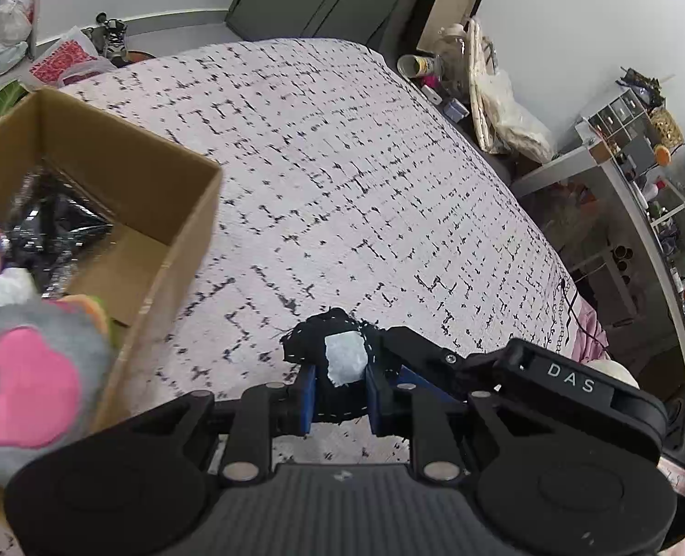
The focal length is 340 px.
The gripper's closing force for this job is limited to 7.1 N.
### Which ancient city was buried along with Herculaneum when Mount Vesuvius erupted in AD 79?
Pompeii

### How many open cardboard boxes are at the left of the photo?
There is one open cardboard box at the left.

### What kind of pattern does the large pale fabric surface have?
It has small dark marks scattered all over a whitish background.

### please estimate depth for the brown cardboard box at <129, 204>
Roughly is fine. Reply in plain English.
Its depth is about 0.19 meters.

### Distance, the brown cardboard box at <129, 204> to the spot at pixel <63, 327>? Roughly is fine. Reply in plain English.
Best guess: 0.12 meters.

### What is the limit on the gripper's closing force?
7.1 N

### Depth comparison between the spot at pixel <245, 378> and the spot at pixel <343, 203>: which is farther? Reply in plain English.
The spot at pixel <343, 203> is further.

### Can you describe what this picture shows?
A black gripper is over a pale surface with a dark print, near a black item with a white patch, with an open cardboard box holding a grey and pink plush-looking item on the left and cluttered furniture in the background.

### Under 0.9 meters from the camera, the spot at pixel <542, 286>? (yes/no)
yes

